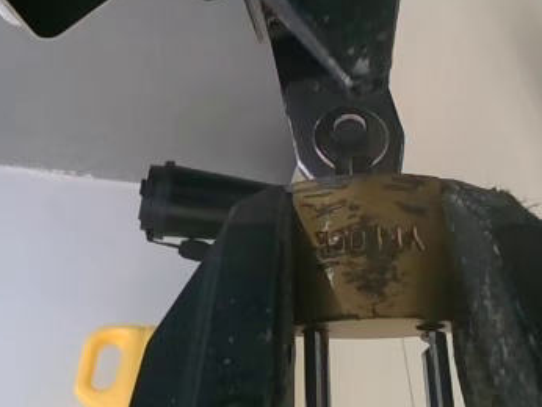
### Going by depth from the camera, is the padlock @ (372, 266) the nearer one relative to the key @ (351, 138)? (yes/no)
yes

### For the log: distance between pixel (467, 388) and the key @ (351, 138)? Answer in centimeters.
roughly 4.8 centimeters

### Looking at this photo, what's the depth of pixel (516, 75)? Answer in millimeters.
roughly 286 millimeters

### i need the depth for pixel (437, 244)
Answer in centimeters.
roughly 8.5 centimeters

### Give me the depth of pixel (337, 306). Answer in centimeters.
roughly 8.5 centimeters

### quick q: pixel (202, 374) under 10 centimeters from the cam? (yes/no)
yes

